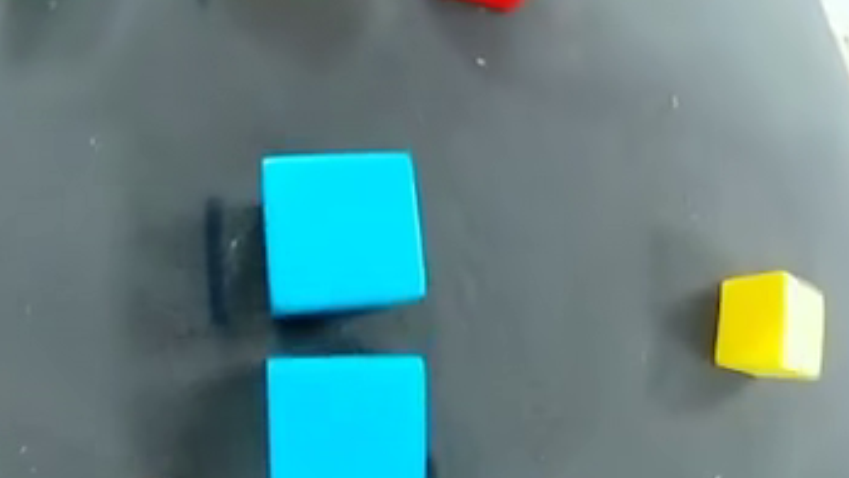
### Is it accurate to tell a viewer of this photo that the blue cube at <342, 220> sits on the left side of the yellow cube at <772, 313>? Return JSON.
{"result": "yes"}

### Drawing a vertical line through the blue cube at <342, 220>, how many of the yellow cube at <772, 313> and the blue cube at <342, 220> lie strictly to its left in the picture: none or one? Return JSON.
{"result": "none"}

